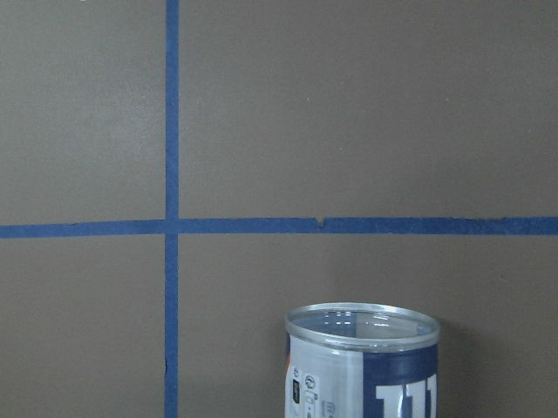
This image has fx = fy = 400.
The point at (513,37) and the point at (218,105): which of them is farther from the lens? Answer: The point at (218,105)
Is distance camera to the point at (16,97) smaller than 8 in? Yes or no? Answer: No
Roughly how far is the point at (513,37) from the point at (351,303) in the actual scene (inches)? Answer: About 7.0 in
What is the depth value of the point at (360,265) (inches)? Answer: About 9.7 in
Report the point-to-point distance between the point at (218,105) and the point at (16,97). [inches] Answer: About 6.9 in
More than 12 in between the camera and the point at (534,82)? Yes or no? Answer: No
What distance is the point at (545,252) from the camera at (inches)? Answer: About 8.7 in
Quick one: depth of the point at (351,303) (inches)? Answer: About 9.6 in
